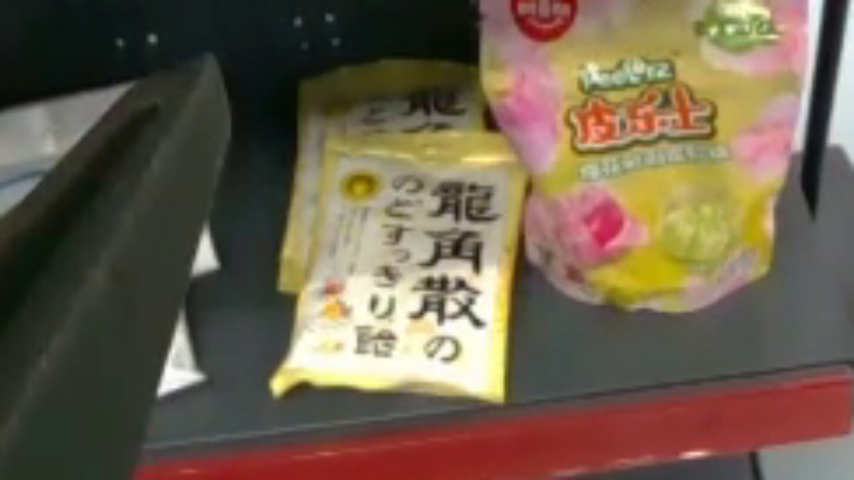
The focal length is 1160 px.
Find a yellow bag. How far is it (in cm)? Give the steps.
Pixel: (404, 299)
Edge pixels: (316, 257), (514, 278)
Size in pixels = √((514 - 316)² + (278 - 257)²) = 199 px
Actual size ≈ 12.1 cm
Distance = focal length × actual size / size in pixels = 1160 × 12.1 / 199 = 70.5 cm
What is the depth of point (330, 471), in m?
0.66
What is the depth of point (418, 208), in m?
0.73
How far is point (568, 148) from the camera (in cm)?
63.9
